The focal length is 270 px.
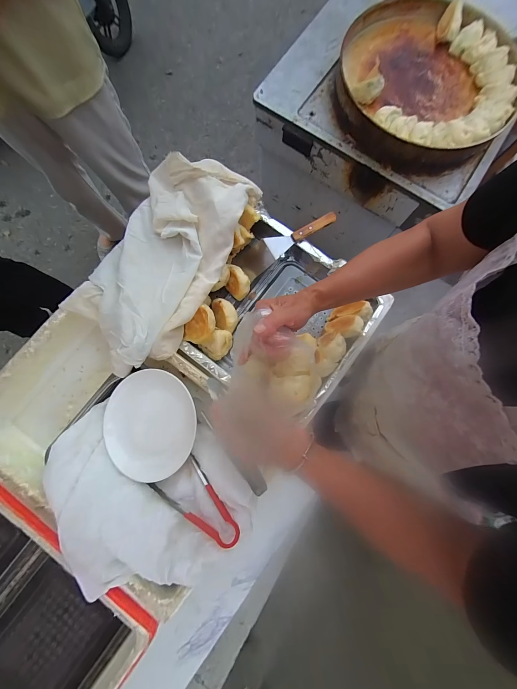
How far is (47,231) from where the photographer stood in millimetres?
1444

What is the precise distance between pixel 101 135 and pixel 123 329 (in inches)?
25.83

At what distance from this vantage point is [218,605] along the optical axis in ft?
2.025

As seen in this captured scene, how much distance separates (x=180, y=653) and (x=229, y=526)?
1.279 feet

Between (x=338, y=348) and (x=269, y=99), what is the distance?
0.813 metres

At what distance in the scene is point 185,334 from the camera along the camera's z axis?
24.39 inches

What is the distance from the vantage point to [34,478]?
21.92 inches

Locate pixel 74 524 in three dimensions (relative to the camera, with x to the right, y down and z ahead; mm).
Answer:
(-340, 333, 497)

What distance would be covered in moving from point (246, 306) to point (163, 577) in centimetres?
59.8

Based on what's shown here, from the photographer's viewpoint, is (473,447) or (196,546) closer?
(473,447)

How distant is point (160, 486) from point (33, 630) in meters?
0.416

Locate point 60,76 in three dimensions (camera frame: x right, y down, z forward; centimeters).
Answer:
(-45.4, -61.4, 61.5)

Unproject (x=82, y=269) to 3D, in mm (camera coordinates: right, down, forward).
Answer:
(-937, -399, 1430)

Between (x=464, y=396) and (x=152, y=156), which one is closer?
(x=464, y=396)

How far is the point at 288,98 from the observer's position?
0.828 metres

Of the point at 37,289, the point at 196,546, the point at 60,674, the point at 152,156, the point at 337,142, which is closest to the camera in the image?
the point at 196,546

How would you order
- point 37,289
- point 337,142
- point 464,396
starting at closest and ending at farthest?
point 464,396 → point 337,142 → point 37,289

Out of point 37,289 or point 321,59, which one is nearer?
point 321,59

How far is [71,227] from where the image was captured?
1.449 meters

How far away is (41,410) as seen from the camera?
0.627 meters

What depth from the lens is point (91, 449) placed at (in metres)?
0.573

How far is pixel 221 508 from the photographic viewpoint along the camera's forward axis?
49.9 cm

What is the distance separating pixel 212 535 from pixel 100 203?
50.02 inches
